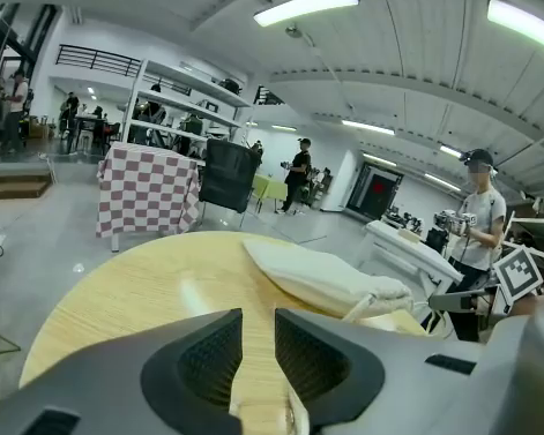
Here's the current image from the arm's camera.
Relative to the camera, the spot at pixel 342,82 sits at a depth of 2.5 metres.
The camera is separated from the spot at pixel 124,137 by 1.7 metres.
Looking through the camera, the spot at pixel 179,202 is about 1.3 metres away.
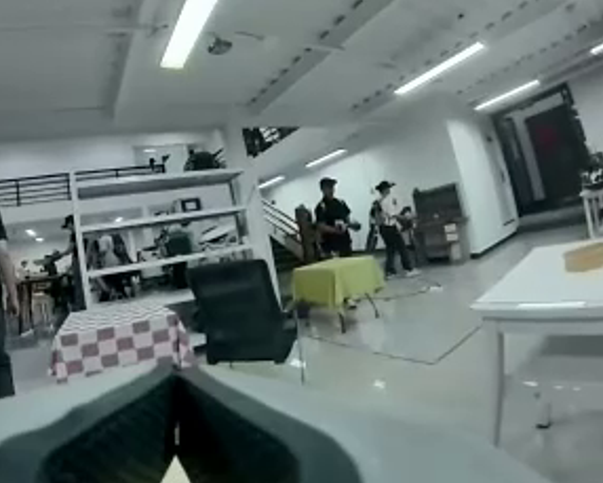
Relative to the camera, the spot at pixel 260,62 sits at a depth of 3.2 metres.
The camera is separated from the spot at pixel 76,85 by 2.4 metres.
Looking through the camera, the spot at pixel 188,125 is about 3.7 metres away.
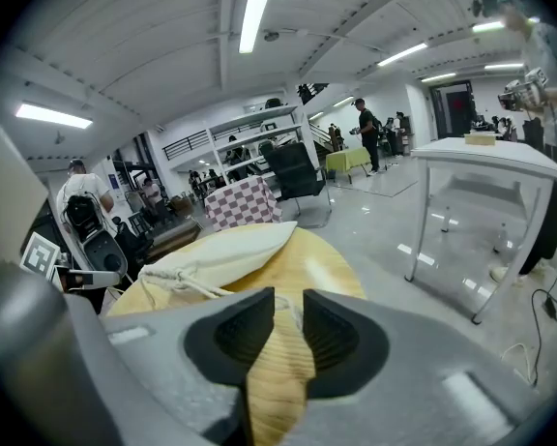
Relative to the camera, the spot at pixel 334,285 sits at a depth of 0.2 metres.
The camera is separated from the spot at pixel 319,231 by 1.7 metres.
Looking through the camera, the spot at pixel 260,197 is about 1.5 metres away.
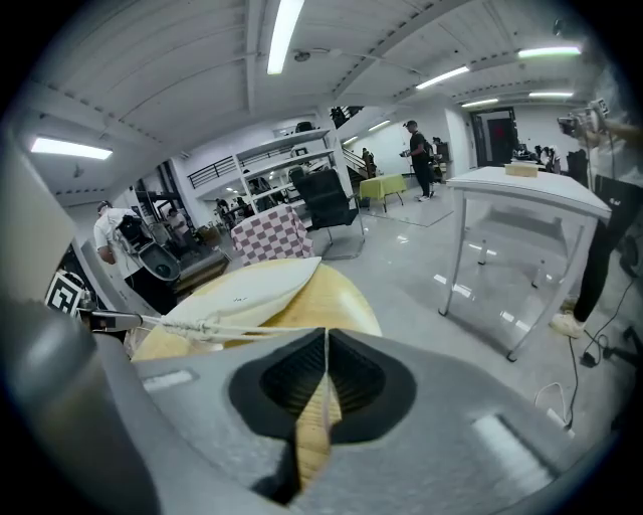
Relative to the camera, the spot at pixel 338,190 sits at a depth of 1.4 metres.
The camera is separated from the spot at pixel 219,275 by 2.6 metres.
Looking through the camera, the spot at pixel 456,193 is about 0.5 metres away.
